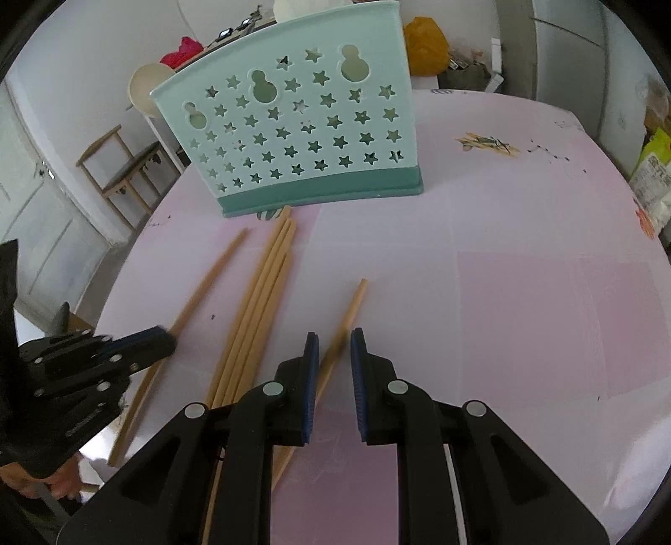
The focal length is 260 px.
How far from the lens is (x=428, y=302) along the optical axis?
13.2cm

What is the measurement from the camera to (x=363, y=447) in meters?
0.099

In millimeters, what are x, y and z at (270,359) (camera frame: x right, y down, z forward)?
(-34, 46, 136)

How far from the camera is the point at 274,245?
0.603 ft

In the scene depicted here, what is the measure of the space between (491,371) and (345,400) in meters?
0.073

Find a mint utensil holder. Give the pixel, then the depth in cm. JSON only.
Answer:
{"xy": [293, 134], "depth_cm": 15.7}

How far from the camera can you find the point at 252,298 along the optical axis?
161 mm

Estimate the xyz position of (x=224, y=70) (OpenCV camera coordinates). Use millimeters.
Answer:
(-68, -131, 114)

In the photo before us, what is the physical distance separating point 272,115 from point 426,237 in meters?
0.130

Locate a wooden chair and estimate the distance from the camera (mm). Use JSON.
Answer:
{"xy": [125, 167], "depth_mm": 1087}

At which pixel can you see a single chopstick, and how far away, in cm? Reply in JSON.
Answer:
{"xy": [355, 302], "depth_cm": 14.2}

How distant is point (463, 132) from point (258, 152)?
0.714 feet

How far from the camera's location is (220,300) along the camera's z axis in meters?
0.170

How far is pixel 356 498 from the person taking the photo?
84 mm

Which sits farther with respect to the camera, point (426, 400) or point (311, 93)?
point (311, 93)

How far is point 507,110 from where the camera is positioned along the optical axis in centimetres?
25.0

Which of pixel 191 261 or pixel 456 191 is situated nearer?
pixel 456 191

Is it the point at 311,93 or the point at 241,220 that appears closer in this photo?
the point at 311,93

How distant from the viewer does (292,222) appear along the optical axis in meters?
0.194

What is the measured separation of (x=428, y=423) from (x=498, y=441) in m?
0.023
